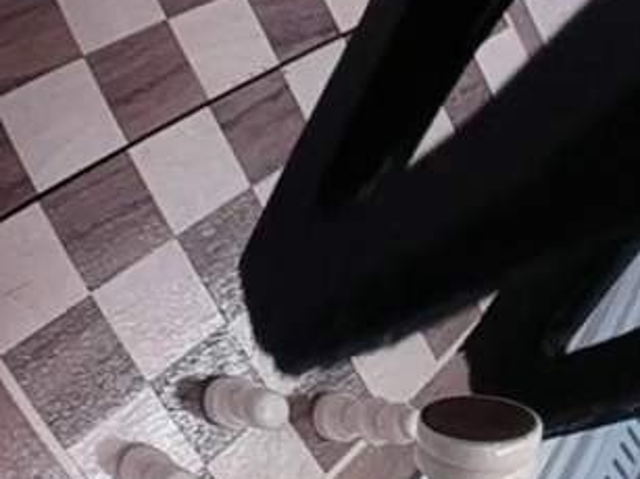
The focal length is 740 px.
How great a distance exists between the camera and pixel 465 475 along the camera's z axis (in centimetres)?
8.2

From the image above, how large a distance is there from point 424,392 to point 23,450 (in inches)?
5.50

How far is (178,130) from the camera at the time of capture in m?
0.216

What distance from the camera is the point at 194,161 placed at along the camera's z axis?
0.218 meters

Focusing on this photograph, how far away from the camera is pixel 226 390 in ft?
0.674

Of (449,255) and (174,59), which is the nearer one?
(449,255)

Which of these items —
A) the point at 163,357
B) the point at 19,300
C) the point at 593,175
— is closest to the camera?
the point at 593,175

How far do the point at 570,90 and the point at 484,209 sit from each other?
0.45 inches

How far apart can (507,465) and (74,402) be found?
0.141m

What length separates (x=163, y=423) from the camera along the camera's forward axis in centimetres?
20.3

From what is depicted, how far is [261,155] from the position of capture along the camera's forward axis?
0.231 m

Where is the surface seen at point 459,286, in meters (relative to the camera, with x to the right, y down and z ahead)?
(0.012, 0.004, 0.061)

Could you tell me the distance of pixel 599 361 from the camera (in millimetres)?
84

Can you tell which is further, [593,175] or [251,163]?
[251,163]

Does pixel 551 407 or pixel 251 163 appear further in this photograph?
pixel 251 163

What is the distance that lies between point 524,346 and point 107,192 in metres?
0.142

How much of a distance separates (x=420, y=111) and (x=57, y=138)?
0.486 ft

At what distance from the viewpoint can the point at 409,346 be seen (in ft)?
0.843

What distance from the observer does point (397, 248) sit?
6.1 centimetres

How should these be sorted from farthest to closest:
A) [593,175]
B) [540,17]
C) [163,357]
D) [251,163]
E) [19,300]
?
[540,17] > [251,163] > [163,357] > [19,300] > [593,175]

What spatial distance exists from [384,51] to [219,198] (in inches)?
6.23

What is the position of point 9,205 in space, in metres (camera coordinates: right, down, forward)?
(-0.083, -0.008, 0.185)

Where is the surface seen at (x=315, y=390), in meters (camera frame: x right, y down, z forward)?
(-0.002, 0.048, 0.234)
